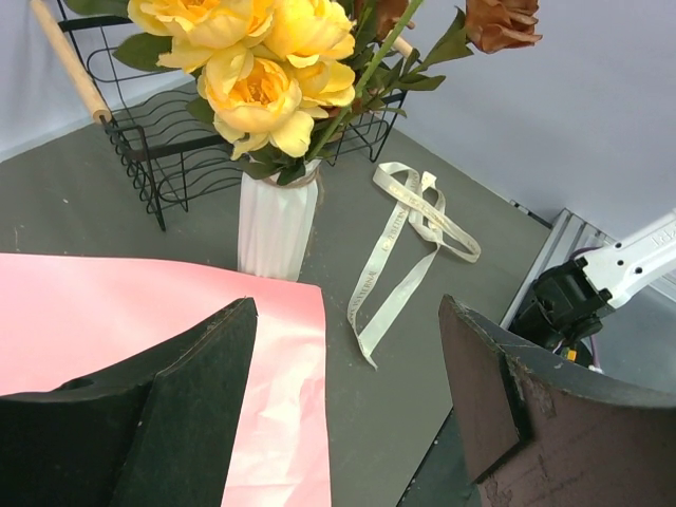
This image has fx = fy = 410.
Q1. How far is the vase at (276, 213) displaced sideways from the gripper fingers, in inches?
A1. left 2.7 inches

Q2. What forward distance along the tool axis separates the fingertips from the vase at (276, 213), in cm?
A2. approximately 21.1 centimetres

